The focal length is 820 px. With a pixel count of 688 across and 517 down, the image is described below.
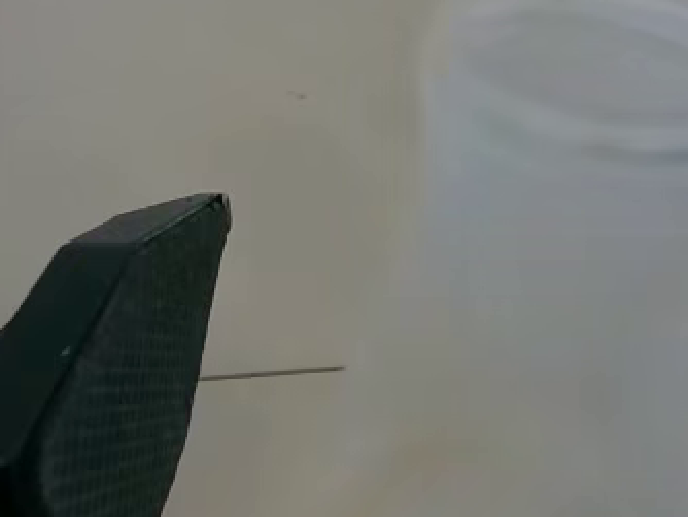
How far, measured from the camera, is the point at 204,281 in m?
0.095

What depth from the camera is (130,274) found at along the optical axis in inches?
2.90

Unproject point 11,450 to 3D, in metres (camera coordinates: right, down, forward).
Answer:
(-0.022, 0.013, 0.059)

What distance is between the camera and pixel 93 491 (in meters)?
0.068

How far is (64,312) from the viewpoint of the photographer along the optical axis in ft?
0.227

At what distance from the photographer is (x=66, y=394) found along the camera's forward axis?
0.208 feet

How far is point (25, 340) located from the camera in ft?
0.221

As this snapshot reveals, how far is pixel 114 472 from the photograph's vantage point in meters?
0.071

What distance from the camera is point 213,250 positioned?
0.098 meters

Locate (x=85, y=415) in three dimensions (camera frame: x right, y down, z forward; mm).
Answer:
(-19, 12, 66)

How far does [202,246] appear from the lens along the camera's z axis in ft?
0.308
